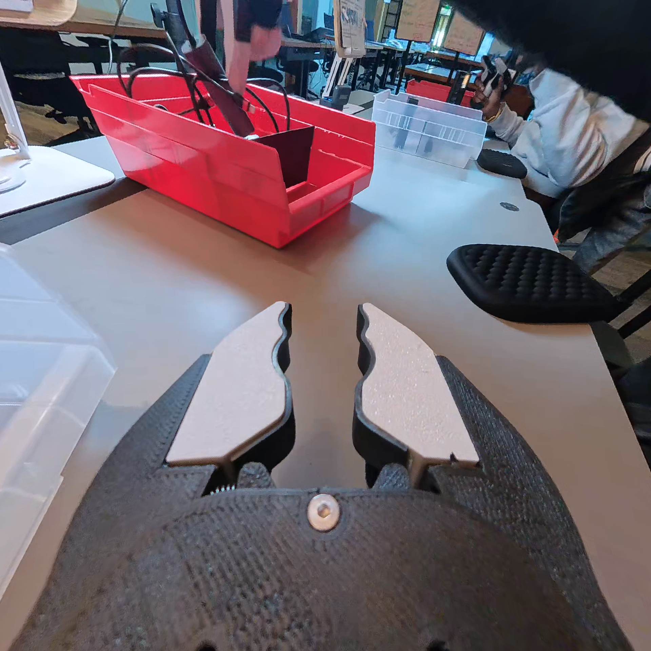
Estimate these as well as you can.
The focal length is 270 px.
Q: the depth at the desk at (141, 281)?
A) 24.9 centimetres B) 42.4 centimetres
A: A
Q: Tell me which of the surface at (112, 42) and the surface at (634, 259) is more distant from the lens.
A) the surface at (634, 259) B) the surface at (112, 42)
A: A
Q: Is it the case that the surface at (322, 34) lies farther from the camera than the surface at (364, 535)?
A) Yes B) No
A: A
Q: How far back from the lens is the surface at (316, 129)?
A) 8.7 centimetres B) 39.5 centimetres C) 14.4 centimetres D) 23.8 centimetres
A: B
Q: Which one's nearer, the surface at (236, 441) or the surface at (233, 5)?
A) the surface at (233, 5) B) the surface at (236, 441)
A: B
